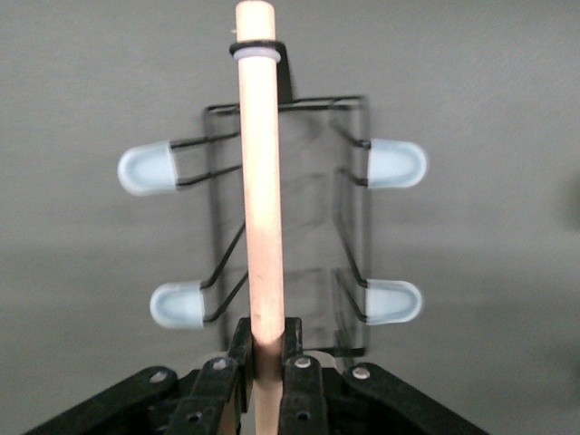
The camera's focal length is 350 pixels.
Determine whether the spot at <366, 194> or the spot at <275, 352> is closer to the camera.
The spot at <275, 352>
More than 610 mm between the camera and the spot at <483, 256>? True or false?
False
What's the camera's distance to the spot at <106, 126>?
300 mm
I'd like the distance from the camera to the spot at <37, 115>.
297 mm
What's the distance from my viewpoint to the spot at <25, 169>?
303 mm
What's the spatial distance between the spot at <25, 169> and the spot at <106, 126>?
81 mm
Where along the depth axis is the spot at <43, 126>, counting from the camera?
299 mm
